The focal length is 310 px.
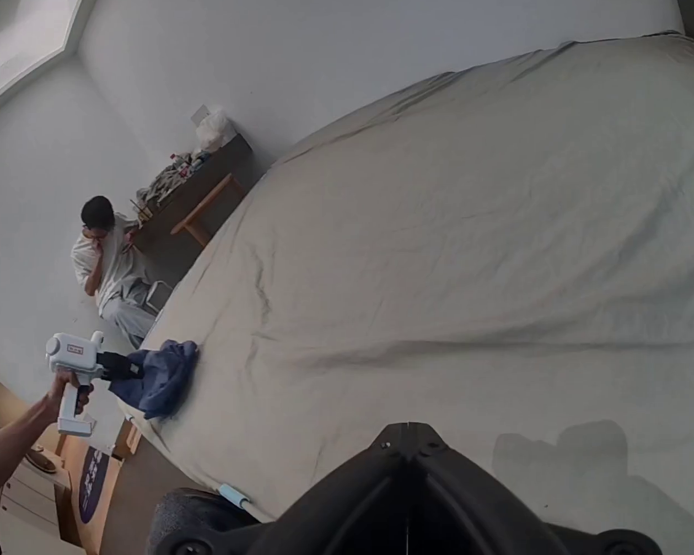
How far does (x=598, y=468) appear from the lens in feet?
0.466

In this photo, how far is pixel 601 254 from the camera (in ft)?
0.807

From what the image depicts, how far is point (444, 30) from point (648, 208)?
1175mm

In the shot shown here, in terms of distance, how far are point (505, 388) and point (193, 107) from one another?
2157mm

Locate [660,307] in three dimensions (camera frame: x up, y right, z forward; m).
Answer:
(-0.023, 0.269, 0.176)

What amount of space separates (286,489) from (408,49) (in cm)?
146.4

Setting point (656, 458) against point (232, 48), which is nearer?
point (656, 458)

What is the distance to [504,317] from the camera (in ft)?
0.903

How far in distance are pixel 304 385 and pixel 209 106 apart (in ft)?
6.182

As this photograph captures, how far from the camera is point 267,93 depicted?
1473 millimetres

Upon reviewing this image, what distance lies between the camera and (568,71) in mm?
594

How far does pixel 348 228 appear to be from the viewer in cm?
57.5

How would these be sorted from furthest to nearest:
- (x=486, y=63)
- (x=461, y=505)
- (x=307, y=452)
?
(x=486, y=63) > (x=307, y=452) > (x=461, y=505)

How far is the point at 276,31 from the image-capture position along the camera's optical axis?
1185 mm

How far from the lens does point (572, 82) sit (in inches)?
20.99

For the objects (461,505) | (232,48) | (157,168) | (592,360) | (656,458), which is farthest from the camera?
(157,168)

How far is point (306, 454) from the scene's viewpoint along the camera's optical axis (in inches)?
12.03

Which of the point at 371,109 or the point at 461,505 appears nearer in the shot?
the point at 461,505

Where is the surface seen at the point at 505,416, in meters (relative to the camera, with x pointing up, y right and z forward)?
(-0.114, 0.126, 0.214)

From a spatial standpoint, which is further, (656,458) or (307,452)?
(307,452)

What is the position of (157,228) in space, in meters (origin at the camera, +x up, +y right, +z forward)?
(0.296, -1.152, 1.693)

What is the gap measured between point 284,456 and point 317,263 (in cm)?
32.6

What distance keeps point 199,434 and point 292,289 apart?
0.965ft
